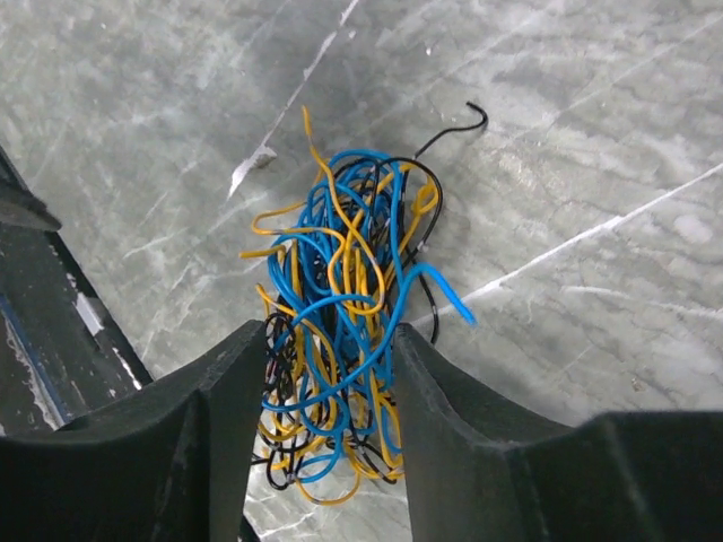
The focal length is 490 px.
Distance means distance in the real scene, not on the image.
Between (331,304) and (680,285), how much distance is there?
107 millimetres

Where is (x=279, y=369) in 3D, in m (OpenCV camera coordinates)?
(-0.031, 0.037, 0.183)

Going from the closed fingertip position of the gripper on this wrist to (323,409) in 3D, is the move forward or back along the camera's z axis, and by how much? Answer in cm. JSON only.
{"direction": "forward", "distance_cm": 3.5}

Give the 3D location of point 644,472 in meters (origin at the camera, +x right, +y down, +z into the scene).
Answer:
(0.018, 0.013, 0.031)

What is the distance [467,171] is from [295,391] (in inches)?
4.08

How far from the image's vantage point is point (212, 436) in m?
0.09

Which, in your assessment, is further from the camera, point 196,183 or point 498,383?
point 196,183

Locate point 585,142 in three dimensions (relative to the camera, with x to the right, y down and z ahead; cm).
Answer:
(7.3, -4.2, 16.1)

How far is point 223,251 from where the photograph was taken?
0.763ft

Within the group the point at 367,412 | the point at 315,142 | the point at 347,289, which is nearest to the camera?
the point at 347,289

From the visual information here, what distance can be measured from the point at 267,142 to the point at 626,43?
144 millimetres

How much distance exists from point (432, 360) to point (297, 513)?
138mm

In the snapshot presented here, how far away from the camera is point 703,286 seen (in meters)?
0.15

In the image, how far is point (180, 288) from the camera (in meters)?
0.25

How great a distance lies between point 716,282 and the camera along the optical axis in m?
0.14

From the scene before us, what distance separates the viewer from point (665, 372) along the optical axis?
0.490 feet

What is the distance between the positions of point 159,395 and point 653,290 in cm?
14.2

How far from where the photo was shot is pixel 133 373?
10.20 inches

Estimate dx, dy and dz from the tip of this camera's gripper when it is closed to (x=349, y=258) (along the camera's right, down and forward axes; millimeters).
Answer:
(7, -22, 13)

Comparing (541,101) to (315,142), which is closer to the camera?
(541,101)

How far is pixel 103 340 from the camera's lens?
272mm

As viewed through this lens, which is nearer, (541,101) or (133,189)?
(541,101)

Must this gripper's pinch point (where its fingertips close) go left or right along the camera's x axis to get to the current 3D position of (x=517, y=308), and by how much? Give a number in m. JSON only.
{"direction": "right", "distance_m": 0.064}

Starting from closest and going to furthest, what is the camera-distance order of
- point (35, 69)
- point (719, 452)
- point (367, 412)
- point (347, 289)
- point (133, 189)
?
point (719, 452) → point (347, 289) → point (367, 412) → point (133, 189) → point (35, 69)

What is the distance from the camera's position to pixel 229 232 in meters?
0.23

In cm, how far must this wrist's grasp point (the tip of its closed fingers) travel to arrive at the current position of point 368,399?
4.4

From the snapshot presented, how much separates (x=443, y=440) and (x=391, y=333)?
9.2 centimetres
